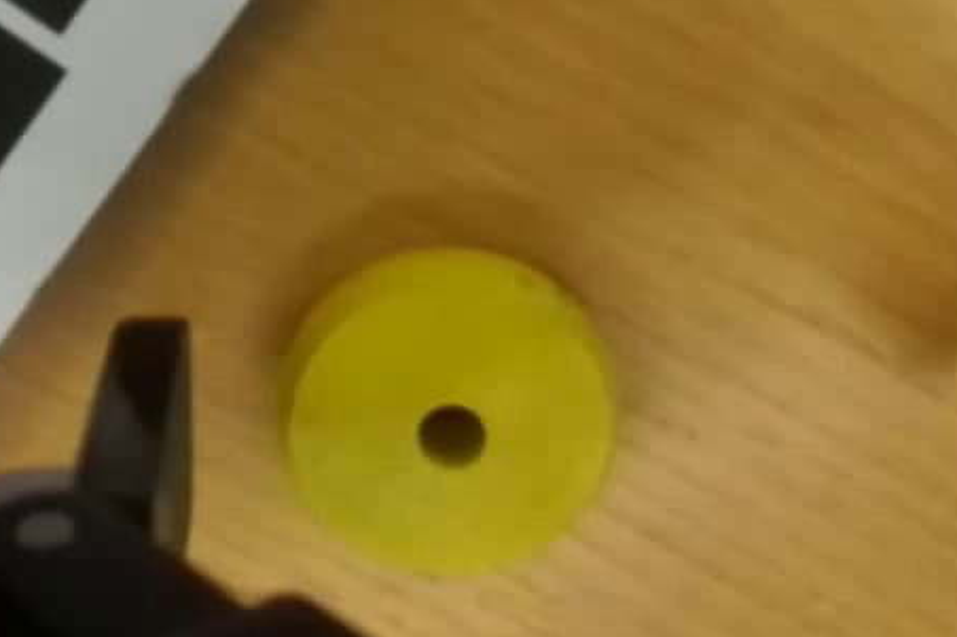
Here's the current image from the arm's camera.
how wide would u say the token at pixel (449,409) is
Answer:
About 3.5cm across.
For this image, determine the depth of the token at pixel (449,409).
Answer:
About 17.0cm from the camera.
